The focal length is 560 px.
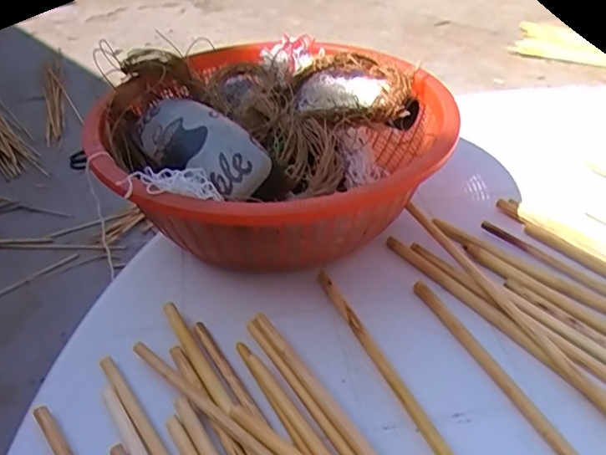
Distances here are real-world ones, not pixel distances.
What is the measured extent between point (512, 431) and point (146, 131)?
301mm

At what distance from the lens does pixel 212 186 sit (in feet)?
1.07

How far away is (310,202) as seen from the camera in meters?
0.31

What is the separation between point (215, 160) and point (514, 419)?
226 millimetres

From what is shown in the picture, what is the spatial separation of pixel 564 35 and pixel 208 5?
126.2cm

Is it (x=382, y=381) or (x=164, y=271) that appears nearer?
(x=382, y=381)

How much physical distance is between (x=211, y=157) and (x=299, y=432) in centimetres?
16.5

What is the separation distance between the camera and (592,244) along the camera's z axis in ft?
1.35

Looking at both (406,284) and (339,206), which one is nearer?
(339,206)

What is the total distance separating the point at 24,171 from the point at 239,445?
6.265ft

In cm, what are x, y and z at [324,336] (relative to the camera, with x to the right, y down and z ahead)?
(1.4, 7.0, 36.0)

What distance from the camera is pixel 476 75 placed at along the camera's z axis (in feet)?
6.16

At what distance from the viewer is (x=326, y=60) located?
428mm

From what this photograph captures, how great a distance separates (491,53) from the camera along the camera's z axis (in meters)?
1.98

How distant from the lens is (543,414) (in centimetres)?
31.0

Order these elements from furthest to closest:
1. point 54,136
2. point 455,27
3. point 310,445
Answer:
1. point 455,27
2. point 54,136
3. point 310,445

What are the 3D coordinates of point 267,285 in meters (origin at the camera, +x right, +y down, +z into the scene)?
(-0.026, 0.042, 0.401)

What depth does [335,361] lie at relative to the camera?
34.5 cm

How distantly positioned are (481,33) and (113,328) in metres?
1.99

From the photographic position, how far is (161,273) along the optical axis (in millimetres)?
411

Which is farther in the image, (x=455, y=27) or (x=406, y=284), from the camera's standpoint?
(x=455, y=27)

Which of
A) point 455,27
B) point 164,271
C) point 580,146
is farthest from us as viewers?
point 455,27

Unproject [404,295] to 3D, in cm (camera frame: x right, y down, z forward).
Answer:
(7.0, 4.7, 38.7)
